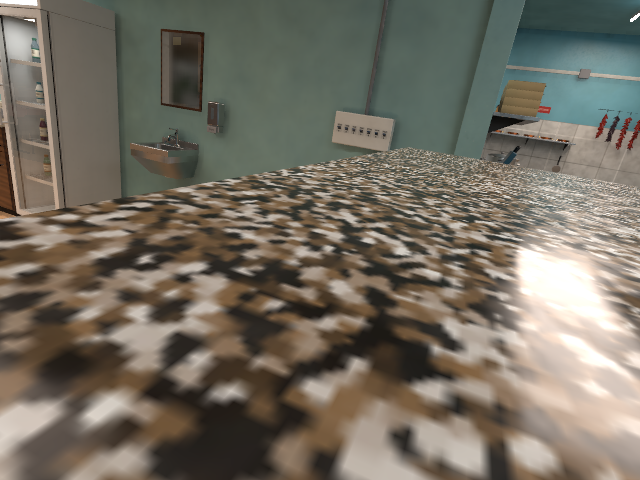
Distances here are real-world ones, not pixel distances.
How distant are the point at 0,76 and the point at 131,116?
971mm

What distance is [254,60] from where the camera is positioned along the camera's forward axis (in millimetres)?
2785

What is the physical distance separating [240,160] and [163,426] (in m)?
3.14

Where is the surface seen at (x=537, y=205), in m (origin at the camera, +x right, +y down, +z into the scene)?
(0.218, -0.034, 0.364)

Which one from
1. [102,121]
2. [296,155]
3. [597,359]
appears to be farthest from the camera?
[102,121]

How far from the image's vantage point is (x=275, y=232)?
17.3 centimetres

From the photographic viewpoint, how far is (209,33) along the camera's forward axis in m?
2.87

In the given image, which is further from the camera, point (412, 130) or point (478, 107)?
point (412, 130)

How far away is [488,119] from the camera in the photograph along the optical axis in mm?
2207

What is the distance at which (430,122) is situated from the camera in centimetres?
242.7

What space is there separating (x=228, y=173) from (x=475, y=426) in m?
3.23

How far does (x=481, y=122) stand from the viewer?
222.6 cm

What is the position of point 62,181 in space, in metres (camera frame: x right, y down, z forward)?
(-2.195, -0.499, 3.102)

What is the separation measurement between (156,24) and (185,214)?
3605 mm

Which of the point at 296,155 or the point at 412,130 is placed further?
the point at 296,155

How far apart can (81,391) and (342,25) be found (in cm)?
284.2

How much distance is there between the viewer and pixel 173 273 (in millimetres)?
120

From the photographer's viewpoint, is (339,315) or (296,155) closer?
(339,315)

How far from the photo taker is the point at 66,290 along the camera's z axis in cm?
10.1

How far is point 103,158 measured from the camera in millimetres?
3383

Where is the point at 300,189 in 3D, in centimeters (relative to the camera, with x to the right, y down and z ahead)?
(-1.5, -3.8, 27.3)

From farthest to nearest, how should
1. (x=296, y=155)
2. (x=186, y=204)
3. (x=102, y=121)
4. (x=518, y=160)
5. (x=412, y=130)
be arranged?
(x=518, y=160), (x=102, y=121), (x=296, y=155), (x=412, y=130), (x=186, y=204)

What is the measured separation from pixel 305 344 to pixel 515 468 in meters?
0.05
